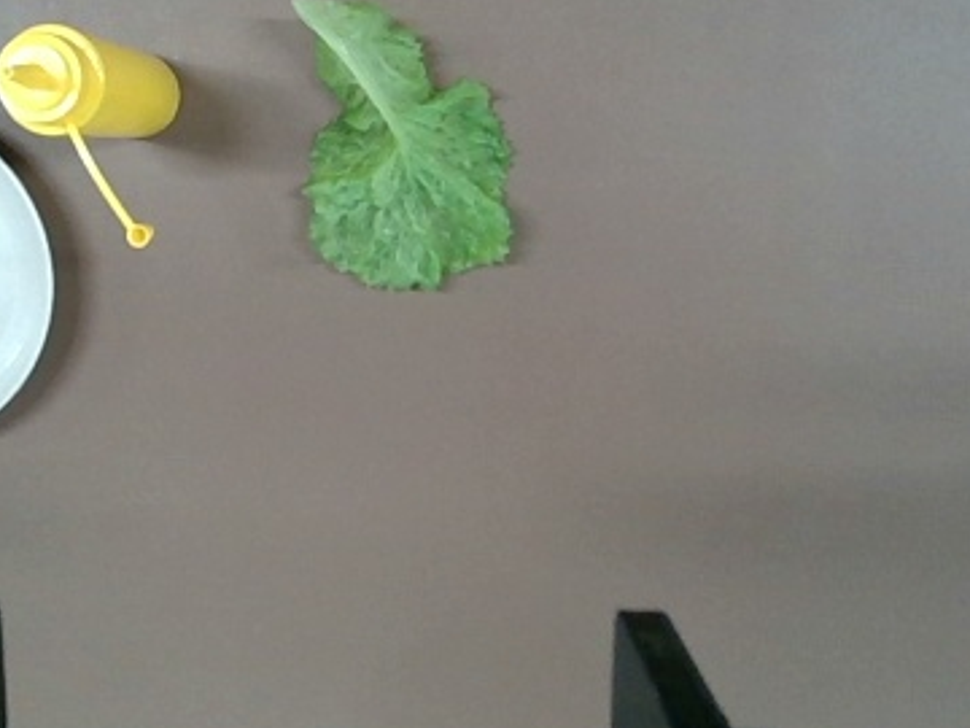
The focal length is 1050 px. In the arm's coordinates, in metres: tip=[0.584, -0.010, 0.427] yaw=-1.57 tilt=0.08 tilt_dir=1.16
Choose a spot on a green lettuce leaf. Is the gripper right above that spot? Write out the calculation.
Green lettuce leaf: at (408, 171)
Where the gripper would land: (418, 298)
Gap right in the picture ≈ -0.003 m
Gap up in the picture ≈ 0.072 m
Picture right, in the arm's axes = (cos(yaw), sin(yaw)) = (cos(-1.57), sin(-1.57)) = (0.001, -1.000)
Picture up, in the arm's axes = (-sin(yaw), cos(yaw)) = (1.000, 0.001)
Move = gap right × picture right + gap up × picture up = -0.003 × (0.001, -1.000) + 0.072 × (1.000, 0.001) = (0.072, 0.003) m
Target = tip + move = (0.584, -0.010) + (0.072, 0.003) = (0.656, -0.007) m
Distance to move = √(0.072² + 0.003²) = 0.072 m
Lined up (within 0.02 m)? 0.072 ≥ 0.02, so no
